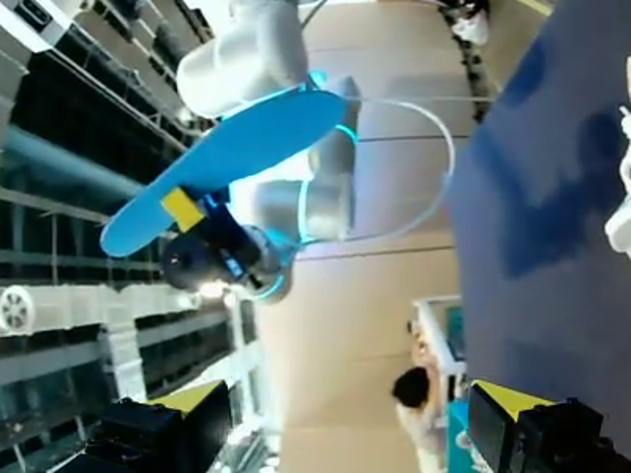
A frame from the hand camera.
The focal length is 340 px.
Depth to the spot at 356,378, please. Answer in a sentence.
Measured from the camera, the spot at 356,378 is 7.9 ft away.
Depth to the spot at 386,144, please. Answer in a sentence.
Measured from the camera, the spot at 386,144 is 7.4 ft away.
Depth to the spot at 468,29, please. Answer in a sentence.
Measured from the camera, the spot at 468,29 is 6.3 ft away.
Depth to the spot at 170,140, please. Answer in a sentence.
Measured from the camera, the spot at 170,140 is 22.1 ft away.
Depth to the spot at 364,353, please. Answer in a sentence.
Measured from the camera, the spot at 364,353 is 7.8 ft away.
